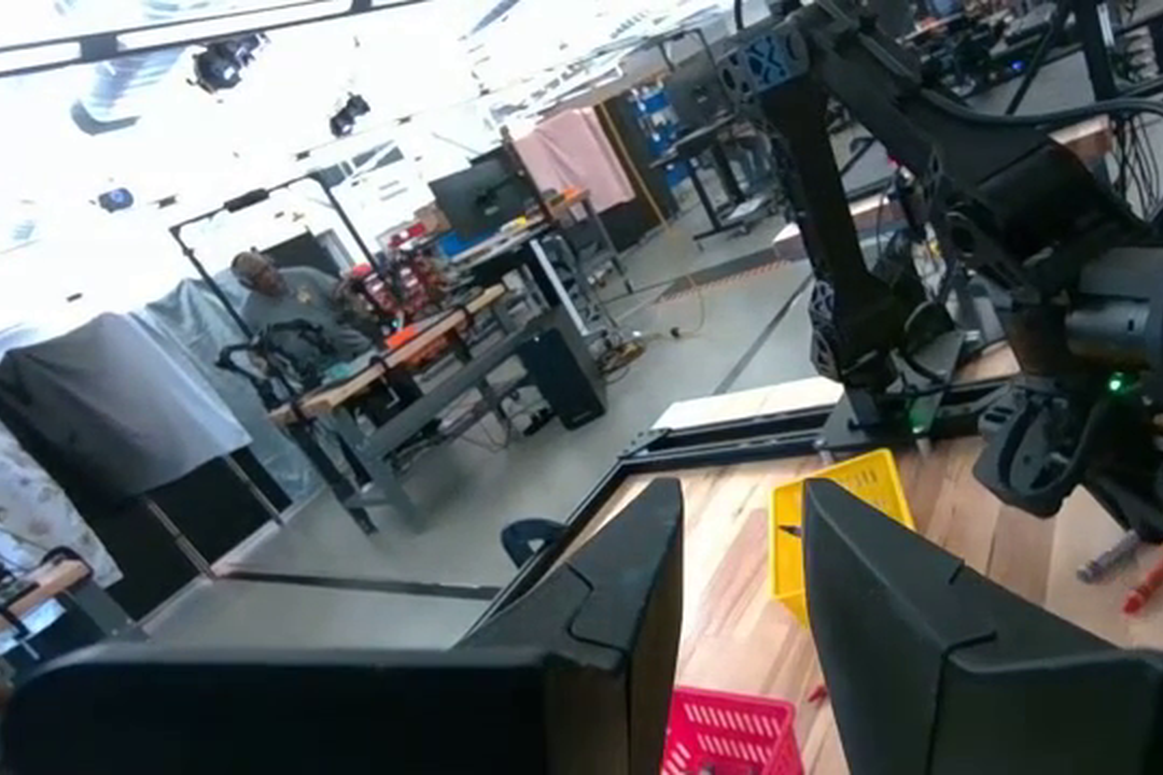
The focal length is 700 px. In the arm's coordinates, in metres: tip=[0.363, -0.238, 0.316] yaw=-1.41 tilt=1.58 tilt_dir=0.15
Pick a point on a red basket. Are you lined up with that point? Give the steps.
Red basket: pixel (731, 730)
Going straight down, the gripper lands: below the picture
Gap right in the picture ≈ -0.106 m
Gap up in the picture ≈ 0.260 m
Picture right, in the arm's axes = (cos(yaw), sin(yaw)) = (cos(-1.41), sin(-1.41)) = (0.160, -0.987)
Picture up, in the arm's axes = (-sin(yaw), cos(yaw)) = (0.987, 0.160)
Move = gap right · picture right + gap up · picture up = -0.106 · (0.160, -0.987) + 0.260 · (0.987, 0.160) = (0.240, 0.146) m
Target = tip + move = (0.363, -0.238) + (0.240, 0.146) = (0.603, -0.092) m
Length of the move = √(0.240² + 0.146²) = 0.281 m
Lined up (within 0.02 m)? 0.281 ≥ 0.02, so no
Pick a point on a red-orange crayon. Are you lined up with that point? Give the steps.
Red-orange crayon: pixel (1133, 603)
Going straight down, the gripper lands: below the picture
Gap right in the picture ≈ 0.161 m
Gap up in the picture ≈ 0.269 m
Picture right, in the arm's axes = (cos(yaw), sin(yaw)) = (cos(-1.41), sin(-1.41)) = (0.160, -0.987)
Picture up, in the arm's axes = (-sin(yaw), cos(yaw)) = (0.987, 0.160)
Move = gap right · picture right + gap up · picture up = 0.161 · (0.160, -0.987) + 0.269 · (0.987, 0.160) = (0.291, -0.116) m
Target = tip + move = (0.363, -0.238) + (0.291, -0.116) = (0.654, -0.354) m
Length of the move = √(0.291² + (-0.116)²) = 0.313 m
Lined up (within 0.02 m)? 0.313 ≥ 0.02, so no
